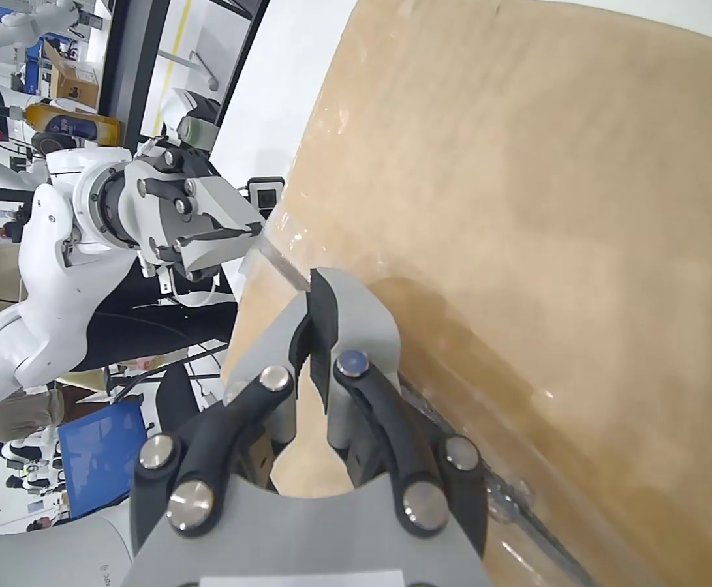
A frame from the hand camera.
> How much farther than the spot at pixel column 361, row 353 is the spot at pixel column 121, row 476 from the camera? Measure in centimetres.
104.5
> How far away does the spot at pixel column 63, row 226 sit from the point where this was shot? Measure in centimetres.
24.2
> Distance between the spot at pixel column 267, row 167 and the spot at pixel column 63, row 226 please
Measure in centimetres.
26.3
